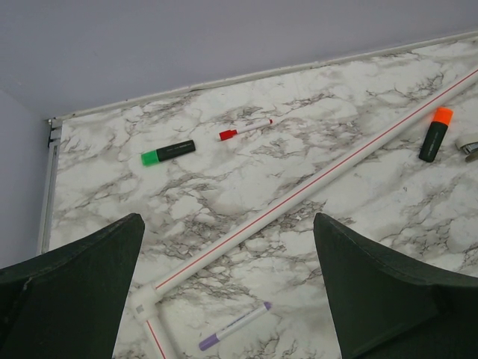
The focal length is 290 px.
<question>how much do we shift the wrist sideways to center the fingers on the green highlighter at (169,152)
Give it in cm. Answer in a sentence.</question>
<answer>Measured sideways from the fingers, the position of the green highlighter at (169,152) is 12.9 cm to the left.</answer>
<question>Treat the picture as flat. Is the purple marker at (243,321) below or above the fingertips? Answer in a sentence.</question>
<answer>In the picture, the purple marker at (243,321) is below the fingertips.</answer>
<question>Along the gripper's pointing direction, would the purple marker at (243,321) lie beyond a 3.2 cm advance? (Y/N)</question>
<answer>Y</answer>
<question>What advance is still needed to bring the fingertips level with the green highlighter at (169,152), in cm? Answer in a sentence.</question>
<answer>To be level with the green highlighter at (169,152), the gripper must still advance 32.1 cm.</answer>
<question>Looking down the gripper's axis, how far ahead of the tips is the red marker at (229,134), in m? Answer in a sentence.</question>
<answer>In the pointing direction, the distance still to close between the jaws and the red marker at (229,134) is 0.350 m.</answer>
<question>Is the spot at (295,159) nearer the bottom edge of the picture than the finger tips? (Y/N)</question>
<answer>N.</answer>
